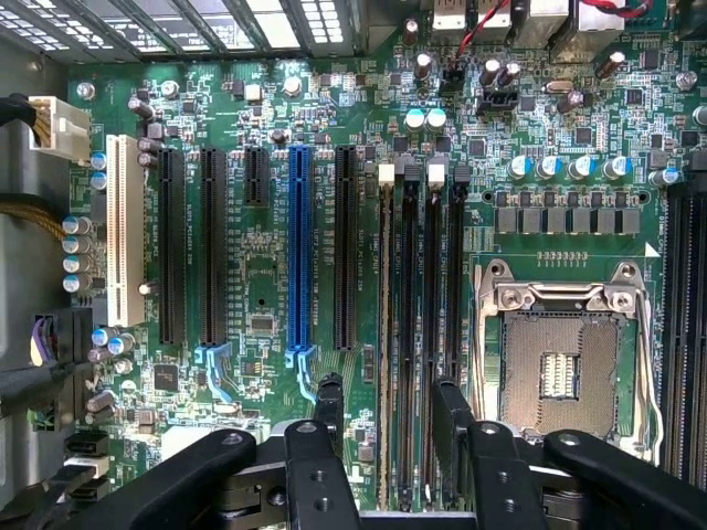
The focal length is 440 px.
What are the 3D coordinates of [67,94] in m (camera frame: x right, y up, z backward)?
(-0.137, 0.084, -0.207)

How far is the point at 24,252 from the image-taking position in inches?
7.53

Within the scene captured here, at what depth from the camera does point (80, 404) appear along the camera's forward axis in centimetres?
20.2

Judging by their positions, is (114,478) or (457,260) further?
(114,478)

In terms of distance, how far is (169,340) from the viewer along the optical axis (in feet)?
0.647

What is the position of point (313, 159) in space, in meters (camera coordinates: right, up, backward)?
(-0.018, 0.050, -0.199)

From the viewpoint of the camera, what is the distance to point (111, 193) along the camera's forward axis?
192 millimetres

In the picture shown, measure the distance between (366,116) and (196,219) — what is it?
0.092 meters

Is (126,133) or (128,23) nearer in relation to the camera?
(128,23)

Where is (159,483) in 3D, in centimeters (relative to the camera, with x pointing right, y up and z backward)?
(-3.9, -4.4, -8.8)

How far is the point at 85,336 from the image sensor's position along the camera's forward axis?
0.204 meters

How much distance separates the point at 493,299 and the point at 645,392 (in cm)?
7.8

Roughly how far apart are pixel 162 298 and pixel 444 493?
155mm

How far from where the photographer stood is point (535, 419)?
192 mm

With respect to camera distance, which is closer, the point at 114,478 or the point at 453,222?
the point at 453,222

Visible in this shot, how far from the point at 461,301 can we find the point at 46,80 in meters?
0.217

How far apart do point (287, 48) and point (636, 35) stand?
15.1 cm

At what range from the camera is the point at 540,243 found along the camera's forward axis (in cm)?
19.1

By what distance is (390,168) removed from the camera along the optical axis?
0.583ft

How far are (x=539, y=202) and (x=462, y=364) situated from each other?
0.080 meters

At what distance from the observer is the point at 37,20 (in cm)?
16.8
